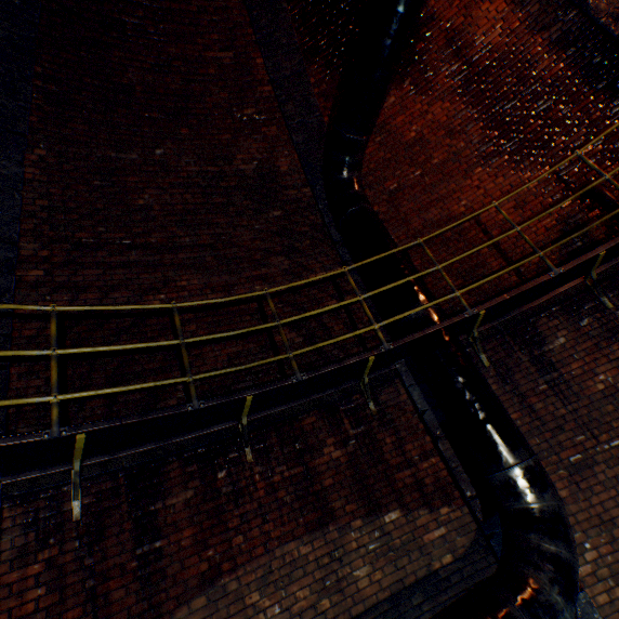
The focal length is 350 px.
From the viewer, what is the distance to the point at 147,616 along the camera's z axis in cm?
340

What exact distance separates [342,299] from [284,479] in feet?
9.50

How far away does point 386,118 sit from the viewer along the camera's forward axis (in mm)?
6296

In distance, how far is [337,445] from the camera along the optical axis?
15.9 feet

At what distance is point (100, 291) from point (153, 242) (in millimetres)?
1076

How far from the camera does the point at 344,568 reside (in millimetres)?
4119

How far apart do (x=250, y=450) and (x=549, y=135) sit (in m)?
6.72

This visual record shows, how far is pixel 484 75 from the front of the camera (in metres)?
5.90

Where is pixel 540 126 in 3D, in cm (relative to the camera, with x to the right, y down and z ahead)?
(383, -304, 568)

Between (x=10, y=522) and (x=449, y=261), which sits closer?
(x=10, y=522)

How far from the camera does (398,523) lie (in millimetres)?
4425

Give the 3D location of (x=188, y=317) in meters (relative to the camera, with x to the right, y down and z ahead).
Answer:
(-1.81, 0.12, 5.21)

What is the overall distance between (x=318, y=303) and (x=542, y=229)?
382cm

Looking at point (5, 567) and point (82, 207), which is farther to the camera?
point (82, 207)

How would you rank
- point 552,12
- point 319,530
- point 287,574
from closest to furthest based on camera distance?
1. point 287,574
2. point 319,530
3. point 552,12

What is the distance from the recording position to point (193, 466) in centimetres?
429

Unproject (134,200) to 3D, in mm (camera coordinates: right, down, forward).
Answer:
(-2717, -1695, 5351)

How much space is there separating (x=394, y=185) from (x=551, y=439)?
15.2 ft

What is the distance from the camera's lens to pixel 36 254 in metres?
4.47

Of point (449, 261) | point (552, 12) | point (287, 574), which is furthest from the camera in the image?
point (552, 12)

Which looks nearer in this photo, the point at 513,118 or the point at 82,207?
the point at 82,207

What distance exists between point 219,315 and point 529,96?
624 centimetres

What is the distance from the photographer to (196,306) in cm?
532
